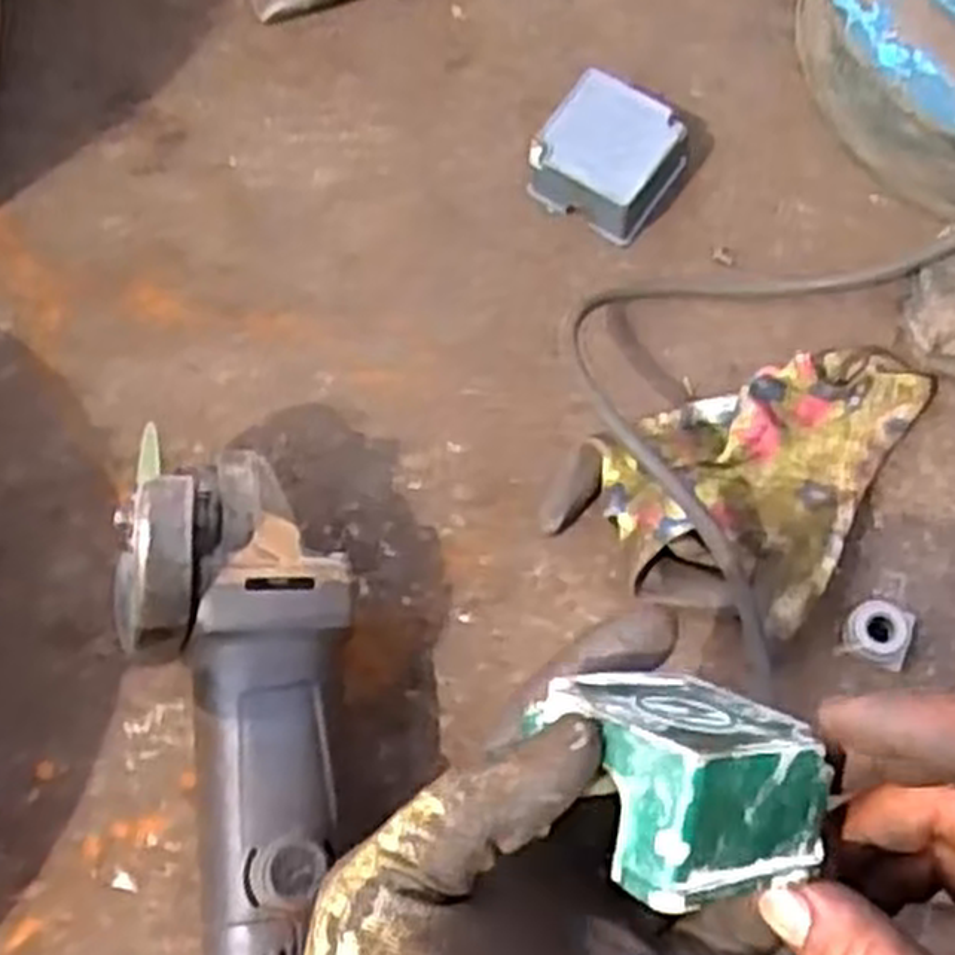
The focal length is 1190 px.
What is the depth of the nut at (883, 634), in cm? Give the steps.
Endpoints: (846, 617), (912, 644)
Physical span ~ 3.1 cm
Span in the image = sqrt((912 - 846)**2 + (644 - 617)**2) = 71 px
Depth = focal length * physical span / span in the image = 1190 * 3.1 / 71 = 52.0 cm
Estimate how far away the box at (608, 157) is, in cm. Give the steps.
Endpoints: (641, 89), (554, 213)
Physical span ~ 7.6 cm
Span in the image = sqrt((641 - 554)**2 + (213 - 89)**2) = 151 px
Depth = focal length * physical span / span in the image = 1190 * 7.6 / 151 = 59.9 cm
